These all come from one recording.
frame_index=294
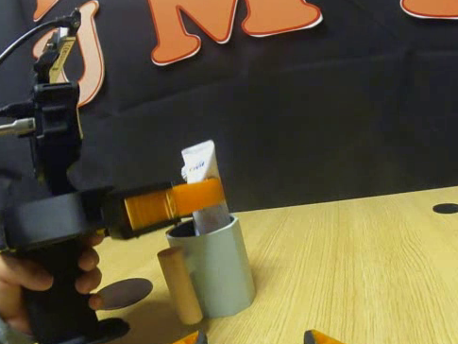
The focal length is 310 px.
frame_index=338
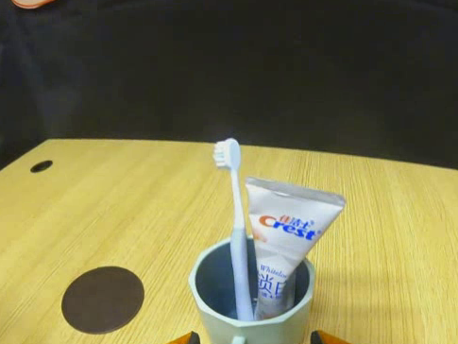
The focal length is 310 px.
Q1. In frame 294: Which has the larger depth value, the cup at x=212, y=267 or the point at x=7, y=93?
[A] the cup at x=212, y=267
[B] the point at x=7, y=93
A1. [B] the point at x=7, y=93

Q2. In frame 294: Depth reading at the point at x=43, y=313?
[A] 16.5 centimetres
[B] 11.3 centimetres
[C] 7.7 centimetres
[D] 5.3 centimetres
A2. [A] 16.5 centimetres

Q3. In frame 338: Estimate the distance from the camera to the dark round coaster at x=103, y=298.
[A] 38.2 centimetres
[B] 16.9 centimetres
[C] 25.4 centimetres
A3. [C] 25.4 centimetres

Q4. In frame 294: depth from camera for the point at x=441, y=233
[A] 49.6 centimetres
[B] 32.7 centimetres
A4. [B] 32.7 centimetres

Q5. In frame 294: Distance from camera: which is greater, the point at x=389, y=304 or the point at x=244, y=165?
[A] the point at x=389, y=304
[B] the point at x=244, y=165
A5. [B] the point at x=244, y=165

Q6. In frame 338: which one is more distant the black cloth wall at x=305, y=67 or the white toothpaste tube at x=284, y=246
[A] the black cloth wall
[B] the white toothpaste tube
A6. [A] the black cloth wall

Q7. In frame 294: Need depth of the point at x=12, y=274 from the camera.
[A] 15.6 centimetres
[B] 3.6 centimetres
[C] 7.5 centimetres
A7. [A] 15.6 centimetres

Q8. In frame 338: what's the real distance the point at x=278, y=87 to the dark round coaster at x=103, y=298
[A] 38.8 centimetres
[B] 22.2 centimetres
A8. [A] 38.8 centimetres

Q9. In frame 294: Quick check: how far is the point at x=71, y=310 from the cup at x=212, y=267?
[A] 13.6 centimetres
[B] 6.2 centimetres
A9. [A] 13.6 centimetres

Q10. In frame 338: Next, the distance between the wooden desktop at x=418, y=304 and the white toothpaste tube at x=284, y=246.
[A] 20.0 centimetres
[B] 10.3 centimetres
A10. [A] 20.0 centimetres

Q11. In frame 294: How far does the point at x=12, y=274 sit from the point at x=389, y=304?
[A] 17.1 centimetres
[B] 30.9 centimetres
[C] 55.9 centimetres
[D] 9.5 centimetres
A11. [B] 30.9 centimetres

